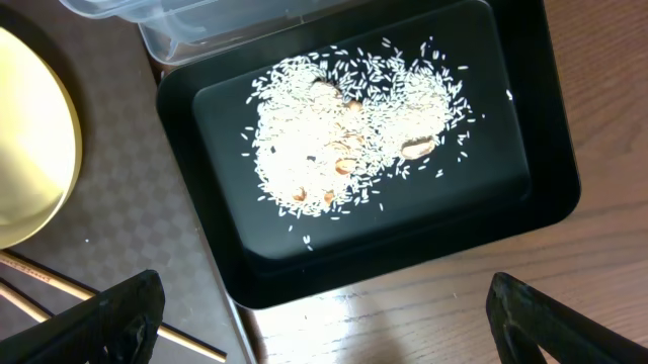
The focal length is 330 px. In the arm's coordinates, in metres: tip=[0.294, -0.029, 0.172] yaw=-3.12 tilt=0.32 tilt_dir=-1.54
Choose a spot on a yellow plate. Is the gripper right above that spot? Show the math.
Yellow plate: at (38, 120)
Where the gripper would land: (322, 198)
Error right in the image ≈ -0.234 m
Error up in the image ≈ 0.062 m
Image right, in the arm's axes = (cos(yaw), sin(yaw)) = (cos(-3.12), sin(-3.12)) = (-1.000, -0.022)
Image up, in the arm's axes = (-sin(yaw), cos(yaw)) = (0.022, -1.000)
Move = error right × image right + error up × image up = -0.234 × (-1.000, -0.022) + 0.062 × (0.022, -1.000) = (0.235, -0.057) m
Goal = tip + move = (0.294, -0.029) + (0.235, -0.057) = (0.529, -0.086) m
Distance to move = √(0.235² + (-0.057)²) = 0.242 m
Lined up (within 0.02 m)? 0.242 ≥ 0.02, so no
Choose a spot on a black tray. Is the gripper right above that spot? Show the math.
Black tray: at (502, 193)
Where the gripper would land: (322, 198)
Error right in the image ≈ 0.151 m
Error up in the image ≈ 0.006 m
Image right, in the arm's axes = (cos(yaw), sin(yaw)) = (cos(-3.12), sin(-3.12)) = (-1.000, -0.022)
Image up, in the arm's axes = (-sin(yaw), cos(yaw)) = (0.022, -1.000)
Move = error right × image right + error up × image up = 0.151 × (-1.000, -0.022) + 0.006 × (0.022, -1.000) = (-0.151, -0.009) m
Goal = tip + move = (0.294, -0.029) + (-0.151, -0.009) = (0.143, -0.038) m
Distance to move = √((-0.151)² + (-0.009)²) = 0.151 m
Lined up (within 0.02 m)? 0.151 ≥ 0.02, so no
